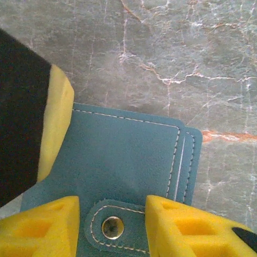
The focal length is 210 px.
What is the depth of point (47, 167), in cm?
6.5
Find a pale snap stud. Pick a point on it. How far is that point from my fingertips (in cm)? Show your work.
Where the fingertips would meet: pixel (112, 205), depth ~ 9.3 cm
Pale snap stud: pixel (110, 227), depth ~ 9.5 cm
Forward = object depth - fingertip depth = 9.5 - 9.3 = 0.2 cm
Right of the fingertips ~ -0.1 cm
Down from the fingertips ~ 1.0 cm
Distance = sqrt(forward**2 + right**2 + down**2) = sqrt(0.2**2 + (-0.1)**2 + 1.0**2) = 1.0 cm
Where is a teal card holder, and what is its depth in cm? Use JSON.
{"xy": [125, 155], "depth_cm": 9.6}
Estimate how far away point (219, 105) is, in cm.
10.4
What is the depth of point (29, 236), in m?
0.071
